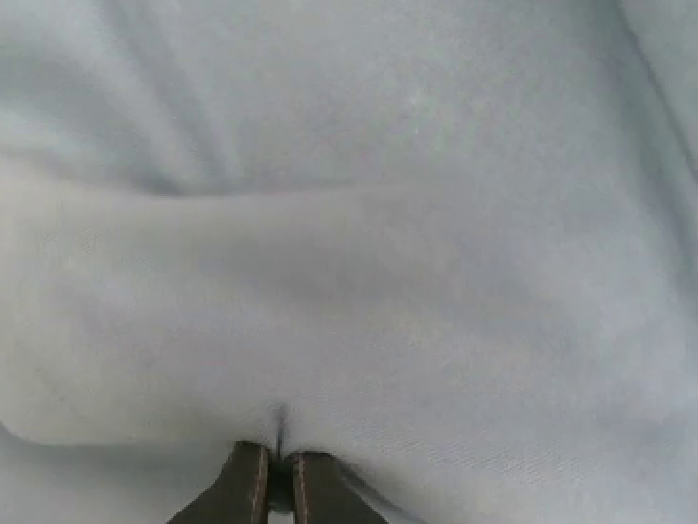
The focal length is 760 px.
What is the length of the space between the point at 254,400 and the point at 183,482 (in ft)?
0.103

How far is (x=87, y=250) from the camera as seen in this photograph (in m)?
0.167

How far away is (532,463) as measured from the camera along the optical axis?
0.159 meters

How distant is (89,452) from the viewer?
176 mm

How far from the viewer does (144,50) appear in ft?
0.561

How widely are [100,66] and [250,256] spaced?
0.055 metres

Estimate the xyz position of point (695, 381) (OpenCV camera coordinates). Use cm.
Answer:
(7.1, 2.5, 15.8)

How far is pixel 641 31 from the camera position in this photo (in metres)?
0.155

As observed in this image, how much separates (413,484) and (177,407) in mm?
55

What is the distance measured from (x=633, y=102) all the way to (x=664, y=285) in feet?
0.122

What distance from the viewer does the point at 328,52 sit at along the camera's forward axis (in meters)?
0.165

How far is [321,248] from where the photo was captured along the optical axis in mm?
164

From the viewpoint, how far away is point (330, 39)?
16.5cm

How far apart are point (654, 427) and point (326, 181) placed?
0.086 m

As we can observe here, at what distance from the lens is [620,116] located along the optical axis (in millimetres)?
159

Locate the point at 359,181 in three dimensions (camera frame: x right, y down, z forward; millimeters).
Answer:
(2, -17, 164)

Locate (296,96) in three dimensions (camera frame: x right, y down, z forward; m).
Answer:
(-0.012, -0.035, 0.166)

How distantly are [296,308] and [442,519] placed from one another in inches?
2.18
